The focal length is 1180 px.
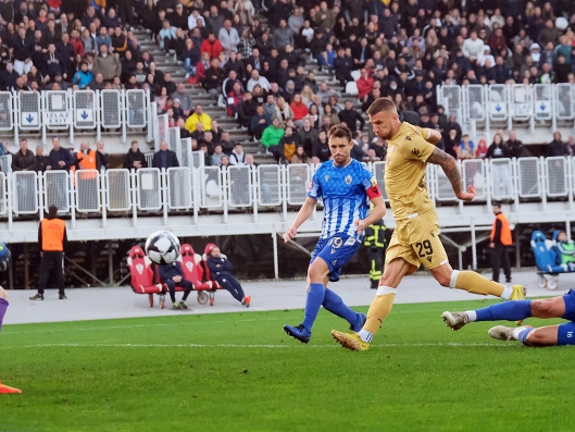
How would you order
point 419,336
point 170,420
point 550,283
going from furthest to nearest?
point 550,283
point 419,336
point 170,420

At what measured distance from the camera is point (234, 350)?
1100cm

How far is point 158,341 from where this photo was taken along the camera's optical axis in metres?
13.1

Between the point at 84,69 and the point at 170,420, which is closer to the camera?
the point at 170,420

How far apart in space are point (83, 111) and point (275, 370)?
1942 cm

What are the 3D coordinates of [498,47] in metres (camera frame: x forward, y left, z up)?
(33.57, -6.05, 4.84)

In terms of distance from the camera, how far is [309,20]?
33911mm

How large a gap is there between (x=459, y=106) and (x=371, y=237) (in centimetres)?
766

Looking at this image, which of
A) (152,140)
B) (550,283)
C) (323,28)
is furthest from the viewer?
(323,28)

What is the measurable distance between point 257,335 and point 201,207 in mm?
12557

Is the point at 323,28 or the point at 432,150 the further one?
the point at 323,28

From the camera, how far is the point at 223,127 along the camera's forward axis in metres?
30.1

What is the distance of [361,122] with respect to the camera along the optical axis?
29.0 meters

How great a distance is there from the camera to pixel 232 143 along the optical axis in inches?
1095

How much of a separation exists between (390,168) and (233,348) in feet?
7.70

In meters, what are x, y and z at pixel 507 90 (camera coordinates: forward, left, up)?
(30.55, -5.74, 3.27)

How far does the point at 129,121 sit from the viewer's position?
91.0ft

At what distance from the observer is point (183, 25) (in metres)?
31.9

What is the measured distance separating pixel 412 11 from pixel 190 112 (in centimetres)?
909

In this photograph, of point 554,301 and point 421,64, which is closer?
point 554,301

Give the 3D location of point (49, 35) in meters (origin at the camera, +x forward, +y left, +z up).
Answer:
(28.93, 5.80, 4.40)

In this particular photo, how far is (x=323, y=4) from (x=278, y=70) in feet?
12.1

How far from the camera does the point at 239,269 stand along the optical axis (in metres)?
27.0
